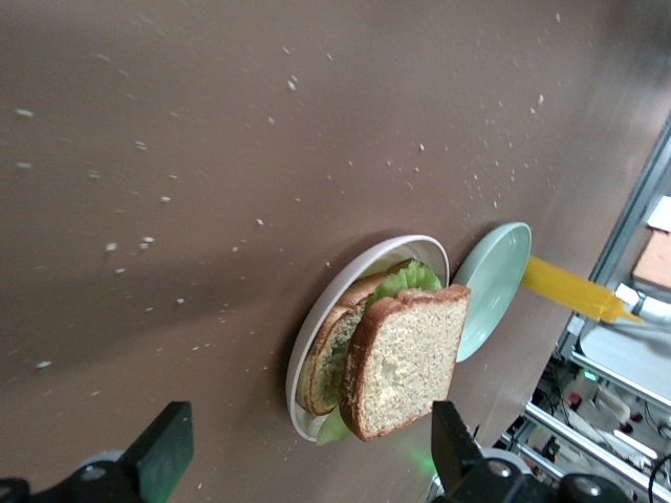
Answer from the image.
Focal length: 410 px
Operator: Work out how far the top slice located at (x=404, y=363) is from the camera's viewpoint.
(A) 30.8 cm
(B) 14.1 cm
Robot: (A)
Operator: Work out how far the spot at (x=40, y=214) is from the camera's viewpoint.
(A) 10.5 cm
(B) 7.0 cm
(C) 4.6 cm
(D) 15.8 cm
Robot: (D)
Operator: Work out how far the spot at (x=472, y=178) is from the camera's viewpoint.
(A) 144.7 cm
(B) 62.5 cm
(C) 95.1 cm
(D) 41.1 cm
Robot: (D)
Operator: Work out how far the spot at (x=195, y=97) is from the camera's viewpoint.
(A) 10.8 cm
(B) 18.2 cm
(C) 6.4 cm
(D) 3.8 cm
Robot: (B)
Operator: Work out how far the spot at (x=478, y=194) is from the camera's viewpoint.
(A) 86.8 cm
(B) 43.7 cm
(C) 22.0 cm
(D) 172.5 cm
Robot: (B)
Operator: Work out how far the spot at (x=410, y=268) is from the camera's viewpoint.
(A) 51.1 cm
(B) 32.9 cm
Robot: (B)
